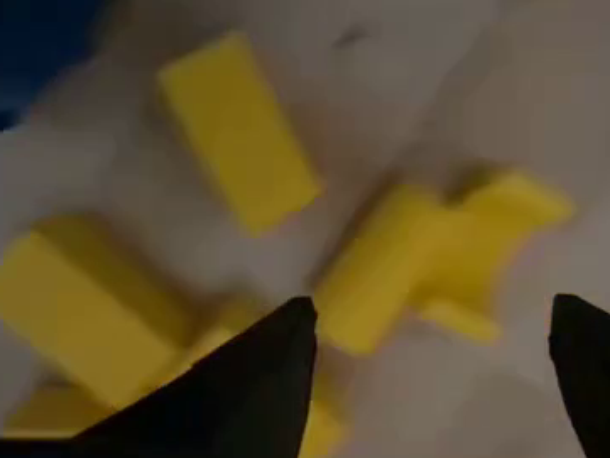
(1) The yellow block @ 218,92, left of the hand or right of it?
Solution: Left
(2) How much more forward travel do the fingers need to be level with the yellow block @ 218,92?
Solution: 7.3 cm
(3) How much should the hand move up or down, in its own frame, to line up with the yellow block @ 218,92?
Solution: 3.6 cm up
